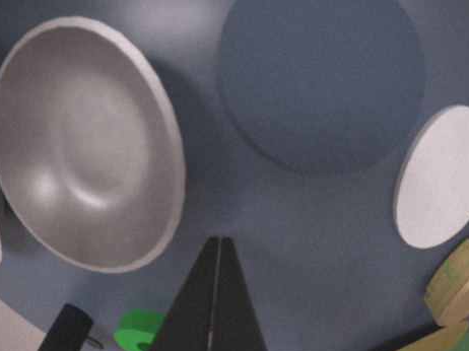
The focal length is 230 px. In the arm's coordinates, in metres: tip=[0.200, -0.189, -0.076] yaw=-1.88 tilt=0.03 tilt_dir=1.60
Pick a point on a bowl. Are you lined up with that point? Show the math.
Bowl: pixel (87, 145)
Going straight down, the gripper lands at: (222, 228)
Offset right in the image ≈ -0.061 m
Offset up in the image ≈ 0.043 m
Image right, in the arm's axes = (cos(yaw), sin(yaw)) = (cos(-1.88), sin(-1.88)) = (-0.304, -0.953)
Image up, in the arm's axes = (-sin(yaw), cos(yaw)) = (0.953, -0.304)
Move = offset right × image right + offset up × image up = -0.061 × (-0.304, -0.953) + 0.043 × (0.953, -0.304) = (0.060, 0.045) m
Goal = tip + move = (0.200, -0.189) + (0.060, 0.045) = (0.260, -0.144) m
Length of the move = √(0.060² + 0.045²) = 0.075 m
Lined up (within 0.02 m)? 0.075 ≥ 0.02, so no
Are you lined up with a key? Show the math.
Key: pixel (93, 343)
Going straight down, the gripper lands at: (222, 228)
Offset right in the image ≈ -0.160 m
Offset up in the image ≈ -0.186 m
Image right, in the arm's axes = (cos(yaw), sin(yaw)) = (cos(-1.88), sin(-1.88)) = (-0.304, -0.953)
Image up, in the arm's axes = (-sin(yaw), cos(yaw)) = (0.953, -0.304)
Move = offset right × image right + offset up × image up = -0.160 × (-0.304, -0.953) + (-0.186) × (0.953, -0.304) = (-0.129, 0.209) m
Goal = tip + move = (0.200, -0.189) + (-0.129, 0.209) = (0.071, 0.020) m
Length of the move = √((-0.129)² + 0.209²) = 0.246 m
Lined up (within 0.02 m)? 0.246 ≥ 0.02, so no
